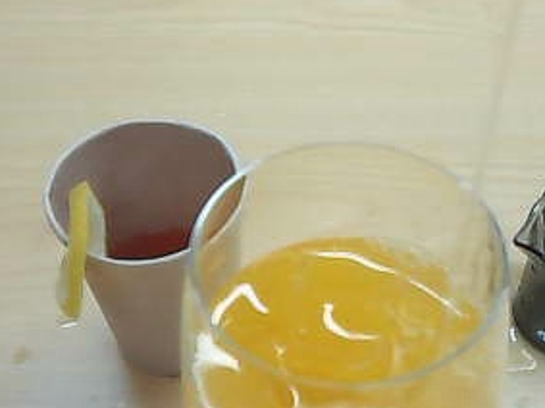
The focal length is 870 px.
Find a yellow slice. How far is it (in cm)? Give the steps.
Location: (87, 220)
Endpoints: (74, 319), (91, 189)
Span in the image = √((91 - 74)² + (319 - 189)²) = 131 px
Physical span ≈ 4.6 cm
Distance = focal length · physical span / span in the image = 870 · 4.6 / 131 = 30.5 cm
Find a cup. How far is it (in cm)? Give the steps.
Location: (151, 172)
Endpoints: (102, 313), (157, 122)
Span in the image = √((157 - 102)² + (313 - 122)²) = 199 px
Physical span ≈ 8.0 cm
Distance = focal length · physical span / span in the image = 870 · 8.0 / 199 = 35.0 cm
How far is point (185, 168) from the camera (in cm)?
36.2
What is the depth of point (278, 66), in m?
0.52
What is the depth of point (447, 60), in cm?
52.9
